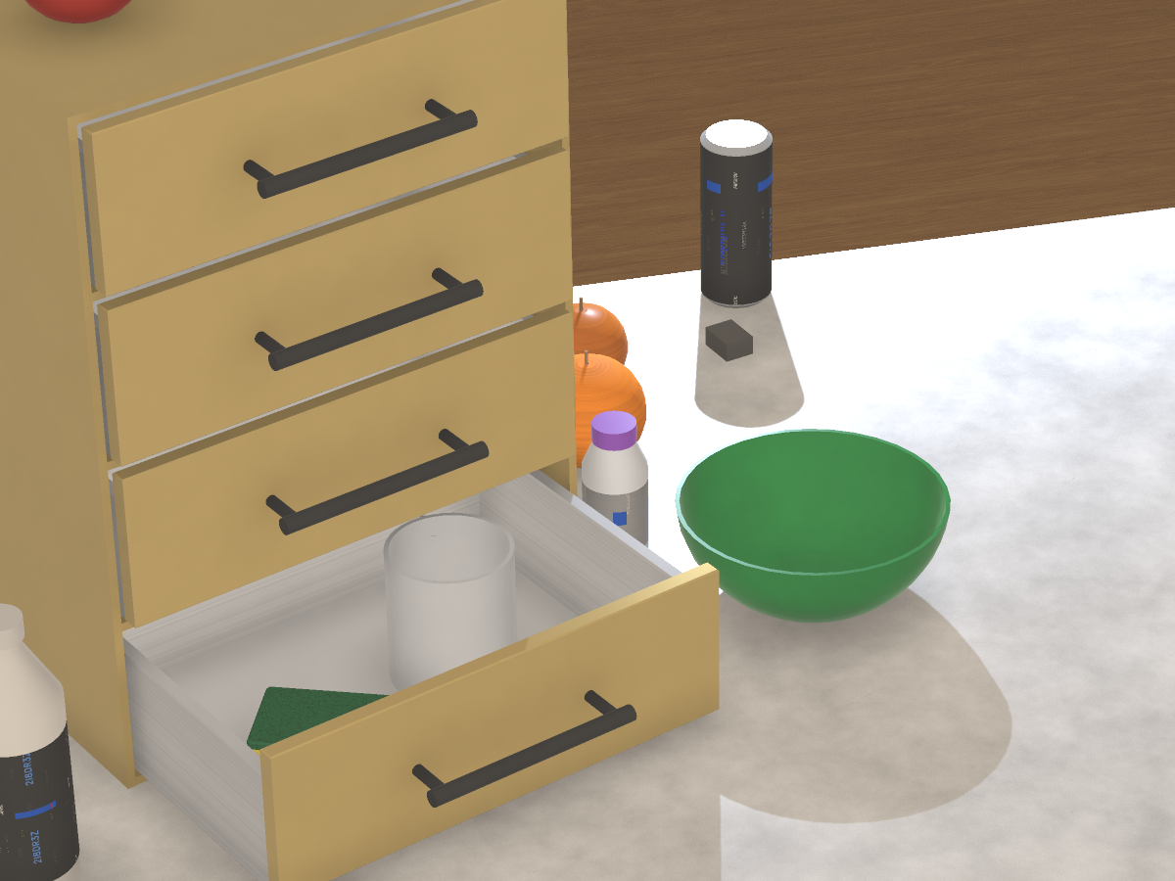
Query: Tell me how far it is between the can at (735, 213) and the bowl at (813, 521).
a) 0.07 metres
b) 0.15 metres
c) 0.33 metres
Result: c
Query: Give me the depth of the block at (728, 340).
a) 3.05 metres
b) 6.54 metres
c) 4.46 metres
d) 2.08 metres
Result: a
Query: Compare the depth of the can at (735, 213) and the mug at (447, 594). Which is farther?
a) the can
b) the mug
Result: a
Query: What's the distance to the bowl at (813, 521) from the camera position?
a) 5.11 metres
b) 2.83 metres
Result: b
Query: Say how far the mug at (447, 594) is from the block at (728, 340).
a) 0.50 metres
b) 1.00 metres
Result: a
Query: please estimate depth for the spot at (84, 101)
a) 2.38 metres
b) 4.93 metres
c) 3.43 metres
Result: a
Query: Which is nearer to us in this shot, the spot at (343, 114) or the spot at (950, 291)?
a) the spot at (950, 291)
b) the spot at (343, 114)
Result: b
